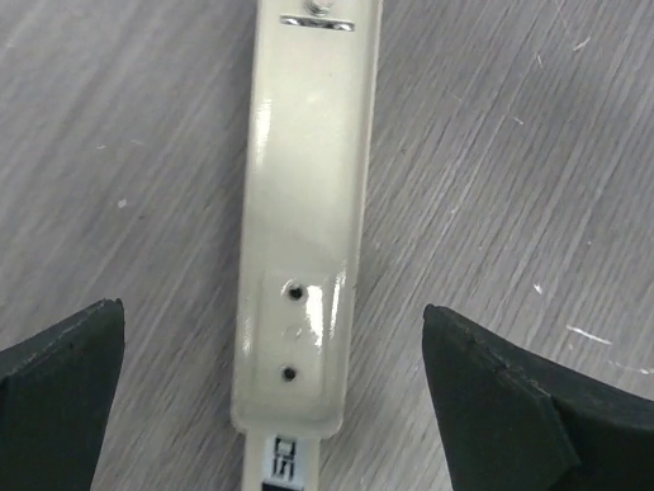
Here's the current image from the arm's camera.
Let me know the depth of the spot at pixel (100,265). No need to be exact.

19 cm

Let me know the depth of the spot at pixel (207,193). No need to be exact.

19 cm

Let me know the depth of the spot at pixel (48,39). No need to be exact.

19 cm

